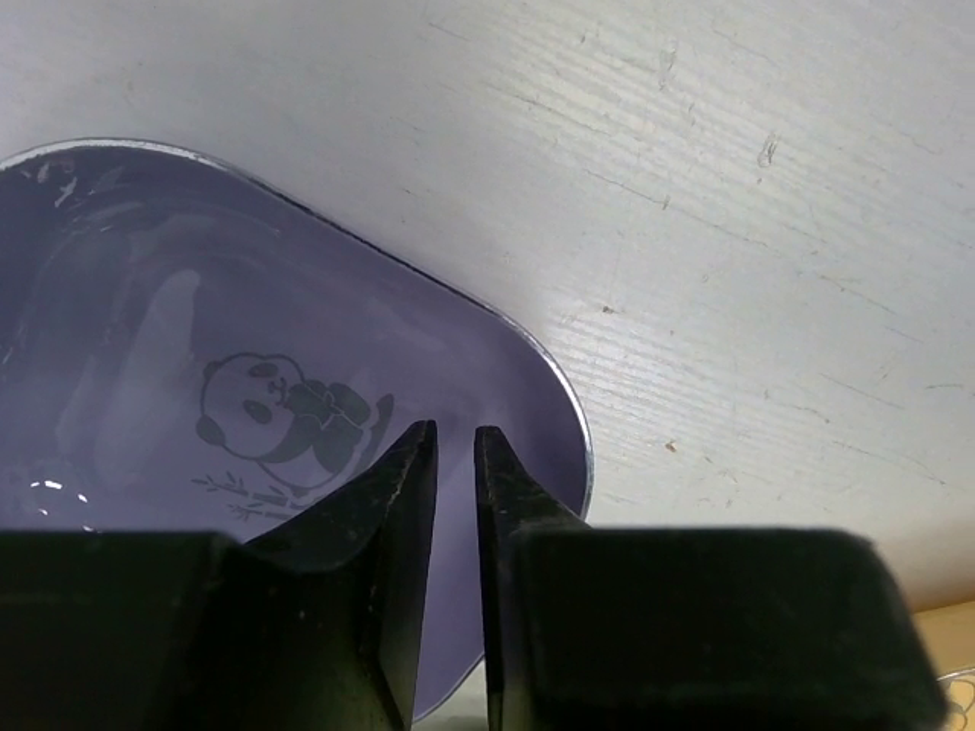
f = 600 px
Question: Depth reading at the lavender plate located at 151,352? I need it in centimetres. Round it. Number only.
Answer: 15

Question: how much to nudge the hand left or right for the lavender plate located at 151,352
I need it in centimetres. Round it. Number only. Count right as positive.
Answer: -8

